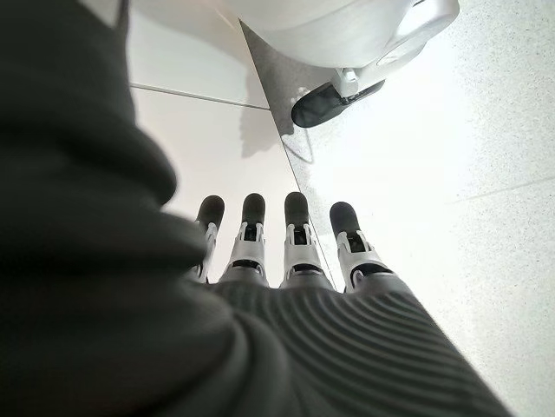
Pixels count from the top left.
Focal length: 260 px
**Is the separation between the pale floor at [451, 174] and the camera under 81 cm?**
yep

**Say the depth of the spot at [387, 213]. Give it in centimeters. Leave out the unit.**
55.7

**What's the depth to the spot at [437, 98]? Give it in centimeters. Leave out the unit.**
48.1

